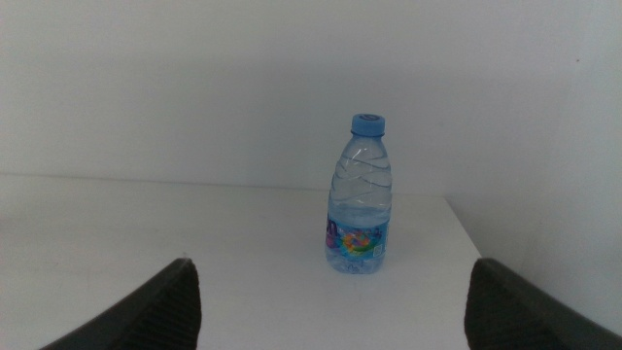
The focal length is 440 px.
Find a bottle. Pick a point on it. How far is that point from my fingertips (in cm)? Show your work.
Where the fingertips would meet: pixel (335, 291), depth ≈ 11.9 cm
Bottle: pixel (360, 198), depth ≈ 43.6 cm
Ahead = object depth - fingertip depth = 43.6 - 11.9 = 31.7 cm
Right of the fingertips ≈ 4.2 cm
Down from the fingertips ≈ -0.8 cm
Distance = √(ahead² + right² + down²) = √(31.7² + 4.2² + (-0.8)²) = 32.0 cm
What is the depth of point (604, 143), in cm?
52.9
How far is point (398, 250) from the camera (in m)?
0.53
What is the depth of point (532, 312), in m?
0.09
